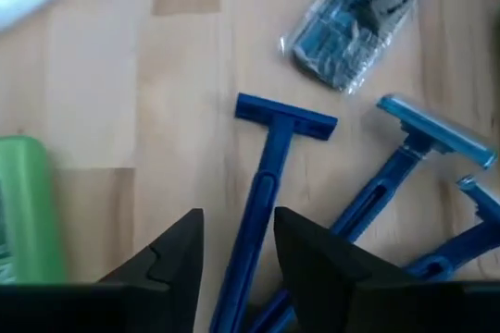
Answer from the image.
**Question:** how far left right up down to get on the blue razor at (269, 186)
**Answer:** right 0.8 cm / up 1.4 cm

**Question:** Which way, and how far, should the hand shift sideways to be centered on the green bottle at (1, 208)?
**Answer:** left 8.2 cm

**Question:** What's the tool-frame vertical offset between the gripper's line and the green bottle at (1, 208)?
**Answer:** up 0.8 cm

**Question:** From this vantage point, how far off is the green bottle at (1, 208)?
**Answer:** around 9.9 cm

